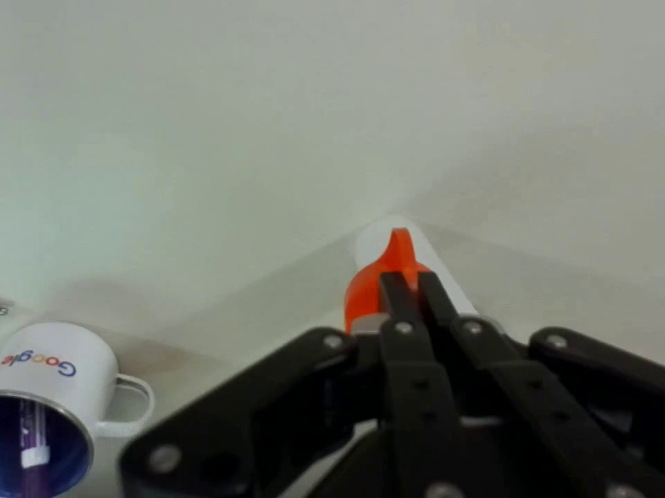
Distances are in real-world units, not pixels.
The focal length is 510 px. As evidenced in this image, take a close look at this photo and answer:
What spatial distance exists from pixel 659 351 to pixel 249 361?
36.9 cm

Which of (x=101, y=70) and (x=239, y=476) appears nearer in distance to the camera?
(x=239, y=476)

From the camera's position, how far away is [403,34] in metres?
0.324

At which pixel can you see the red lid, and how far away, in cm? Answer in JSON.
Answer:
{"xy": [364, 290], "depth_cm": 19.1}

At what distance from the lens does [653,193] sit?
0.395 meters

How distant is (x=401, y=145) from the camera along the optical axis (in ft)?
1.165

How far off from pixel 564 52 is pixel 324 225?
19.7 centimetres

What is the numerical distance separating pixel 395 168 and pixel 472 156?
0.183ft

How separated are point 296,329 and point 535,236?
0.662 feet

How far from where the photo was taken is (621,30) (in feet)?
1.113

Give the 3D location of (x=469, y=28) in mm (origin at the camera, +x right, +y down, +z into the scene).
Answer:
(87, -141, 327)

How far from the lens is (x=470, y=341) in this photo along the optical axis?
0.123 m

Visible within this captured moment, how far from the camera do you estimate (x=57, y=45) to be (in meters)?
0.303

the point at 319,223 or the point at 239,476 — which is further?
the point at 319,223

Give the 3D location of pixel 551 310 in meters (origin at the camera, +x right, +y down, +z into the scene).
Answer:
(0.183, 0.052, 0.435)

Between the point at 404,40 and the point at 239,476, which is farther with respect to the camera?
the point at 404,40

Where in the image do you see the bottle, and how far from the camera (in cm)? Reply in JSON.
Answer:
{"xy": [374, 241], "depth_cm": 37.2}

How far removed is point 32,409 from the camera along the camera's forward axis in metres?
0.350

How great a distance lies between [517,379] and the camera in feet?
0.329
